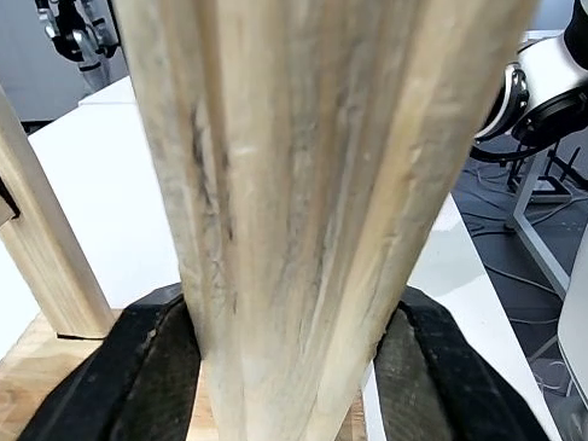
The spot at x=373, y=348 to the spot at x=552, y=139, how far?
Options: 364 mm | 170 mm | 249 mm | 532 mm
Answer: 364 mm
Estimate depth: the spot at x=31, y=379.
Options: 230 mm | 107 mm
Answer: 230 mm
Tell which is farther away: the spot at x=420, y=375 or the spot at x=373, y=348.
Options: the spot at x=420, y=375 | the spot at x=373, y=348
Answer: the spot at x=373, y=348
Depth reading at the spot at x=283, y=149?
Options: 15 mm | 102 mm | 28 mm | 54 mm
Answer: 54 mm
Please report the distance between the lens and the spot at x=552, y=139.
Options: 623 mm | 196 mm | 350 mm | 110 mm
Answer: 350 mm
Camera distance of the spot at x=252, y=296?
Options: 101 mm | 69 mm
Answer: 69 mm
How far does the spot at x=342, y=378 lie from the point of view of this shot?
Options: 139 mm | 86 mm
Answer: 86 mm
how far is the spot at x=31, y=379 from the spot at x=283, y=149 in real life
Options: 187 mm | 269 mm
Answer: 269 mm
